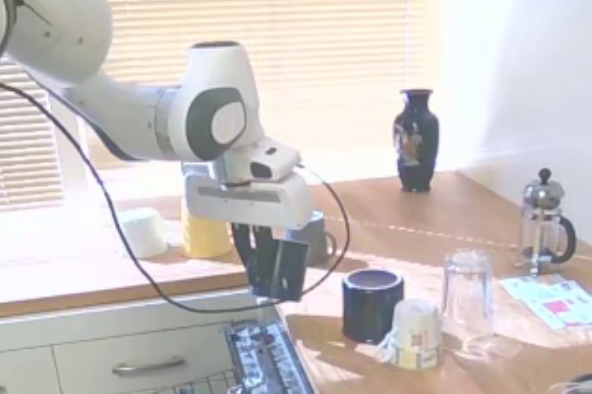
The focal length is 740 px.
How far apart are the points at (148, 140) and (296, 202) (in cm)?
21.2
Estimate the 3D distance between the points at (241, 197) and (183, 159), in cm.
14.8
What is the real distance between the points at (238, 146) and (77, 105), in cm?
21.5
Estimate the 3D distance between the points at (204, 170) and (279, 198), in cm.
13.0
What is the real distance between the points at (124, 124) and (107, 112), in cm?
2.4
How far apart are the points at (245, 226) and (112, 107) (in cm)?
26.4
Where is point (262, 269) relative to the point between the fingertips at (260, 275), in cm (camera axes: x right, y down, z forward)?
0.4, -0.8, -2.4
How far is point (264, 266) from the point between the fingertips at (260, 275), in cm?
3.2
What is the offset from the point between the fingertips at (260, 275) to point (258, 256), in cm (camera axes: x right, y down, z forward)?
-0.1, -2.7, -3.4
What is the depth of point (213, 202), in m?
1.072
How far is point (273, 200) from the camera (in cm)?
101.5
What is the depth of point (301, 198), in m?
1.003
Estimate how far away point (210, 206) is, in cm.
107.9
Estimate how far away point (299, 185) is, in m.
1.000
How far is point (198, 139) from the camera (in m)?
0.880
